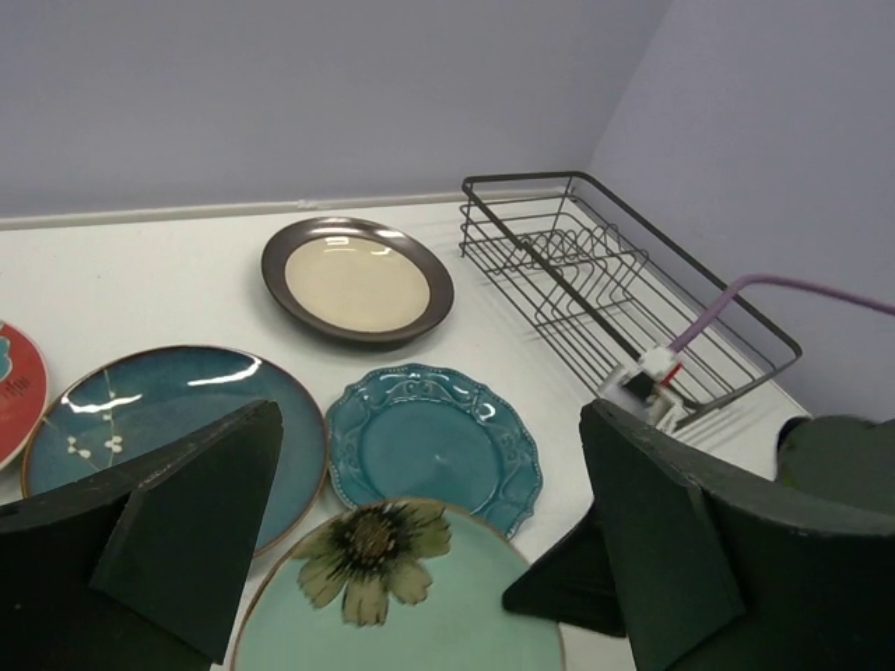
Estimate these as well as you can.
[request] In the frame, is the red plate @ x=23, y=371 left or right of the gripper jaws?
[reply] Left
[request] The dark teal plate @ x=417, y=429 is the target. Which way does the red plate @ x=23, y=371 have to move in the image to reach it, right or left?
[reply] Right
